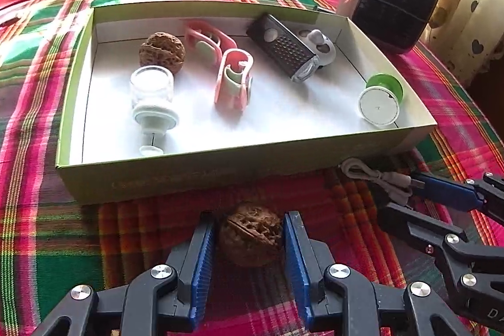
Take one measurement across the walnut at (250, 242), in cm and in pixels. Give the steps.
True size: about 2.8 cm
Endpoints: (250, 202), (250, 267)
Size in pixels = 267 - 202 = 65 px
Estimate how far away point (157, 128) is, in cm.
13.5
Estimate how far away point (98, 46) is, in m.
0.184
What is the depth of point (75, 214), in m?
0.113
